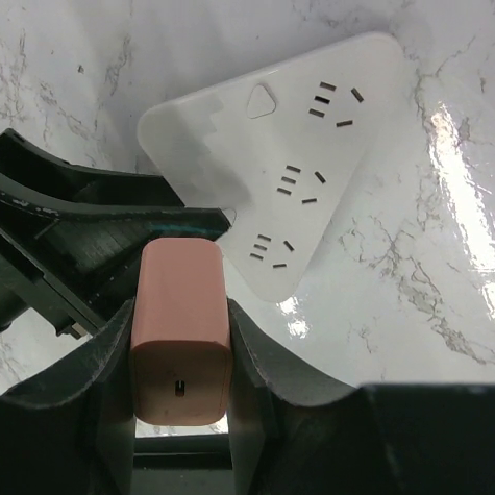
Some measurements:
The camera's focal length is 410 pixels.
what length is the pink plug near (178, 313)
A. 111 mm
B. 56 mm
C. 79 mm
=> B. 56 mm
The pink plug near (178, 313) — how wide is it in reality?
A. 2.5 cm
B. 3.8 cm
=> A. 2.5 cm
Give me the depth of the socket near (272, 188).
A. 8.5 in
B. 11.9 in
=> A. 8.5 in
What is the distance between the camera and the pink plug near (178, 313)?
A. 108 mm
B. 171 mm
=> A. 108 mm
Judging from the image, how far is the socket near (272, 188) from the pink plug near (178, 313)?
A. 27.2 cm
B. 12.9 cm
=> B. 12.9 cm
